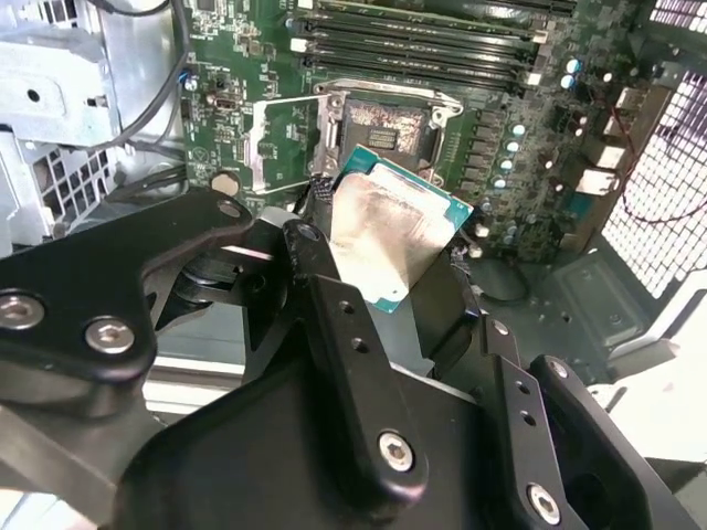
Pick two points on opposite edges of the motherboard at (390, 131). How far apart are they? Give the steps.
Actual span ≈ 30.0 cm
Endpoints: (185, 131), (618, 131)
Apparent span = 618 - 185 = 433 px
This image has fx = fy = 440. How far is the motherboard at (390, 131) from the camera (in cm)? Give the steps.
Depth = focal length · actual span / apparent span = 440 · 30.0 / 433 = 30.5 cm
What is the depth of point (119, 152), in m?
0.342
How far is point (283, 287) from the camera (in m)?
0.107
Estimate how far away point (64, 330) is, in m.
0.058
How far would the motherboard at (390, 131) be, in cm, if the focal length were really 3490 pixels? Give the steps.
Depth = focal length · actual span / apparent span = 3490 · 30.0 / 433 = 241.8 cm
